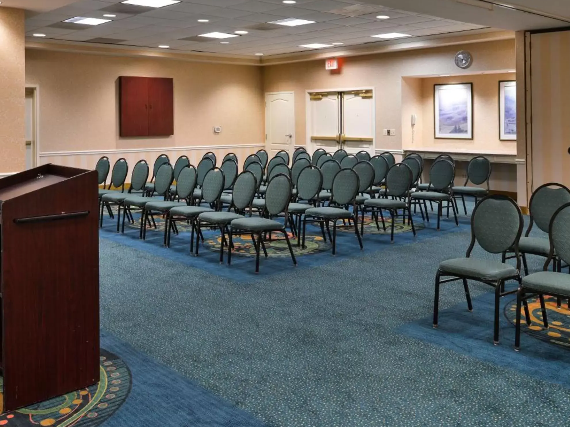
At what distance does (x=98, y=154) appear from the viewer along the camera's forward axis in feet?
46.4

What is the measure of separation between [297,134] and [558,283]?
12807 mm

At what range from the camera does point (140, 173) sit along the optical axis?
9.90m

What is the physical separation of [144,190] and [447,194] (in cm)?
466

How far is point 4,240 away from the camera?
125 inches

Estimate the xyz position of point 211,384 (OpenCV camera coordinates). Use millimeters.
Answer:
(-435, 1016, 3806)

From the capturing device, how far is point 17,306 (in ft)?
10.8

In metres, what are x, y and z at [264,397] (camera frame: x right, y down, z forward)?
(-0.12, 1.04, 3.63)

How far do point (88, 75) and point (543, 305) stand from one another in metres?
11.4

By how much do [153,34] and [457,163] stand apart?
673 centimetres

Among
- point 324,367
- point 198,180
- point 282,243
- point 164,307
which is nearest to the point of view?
point 324,367

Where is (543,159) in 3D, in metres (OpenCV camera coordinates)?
(4.15, -0.86, 10.71)

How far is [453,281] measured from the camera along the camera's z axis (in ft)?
18.2

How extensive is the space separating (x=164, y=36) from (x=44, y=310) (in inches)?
386

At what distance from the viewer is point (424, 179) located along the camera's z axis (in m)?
14.8

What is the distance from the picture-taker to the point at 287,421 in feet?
10.9

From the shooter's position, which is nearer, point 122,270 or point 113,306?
point 113,306

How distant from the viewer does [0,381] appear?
380 centimetres

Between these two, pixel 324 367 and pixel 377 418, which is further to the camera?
pixel 324 367

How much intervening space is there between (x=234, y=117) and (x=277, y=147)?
1.40 meters

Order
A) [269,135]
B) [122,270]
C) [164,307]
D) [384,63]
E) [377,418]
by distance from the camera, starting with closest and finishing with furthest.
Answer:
[377,418] → [164,307] → [122,270] → [384,63] → [269,135]

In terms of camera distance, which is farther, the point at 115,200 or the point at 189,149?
the point at 189,149

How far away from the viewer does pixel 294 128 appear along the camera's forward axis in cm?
1679
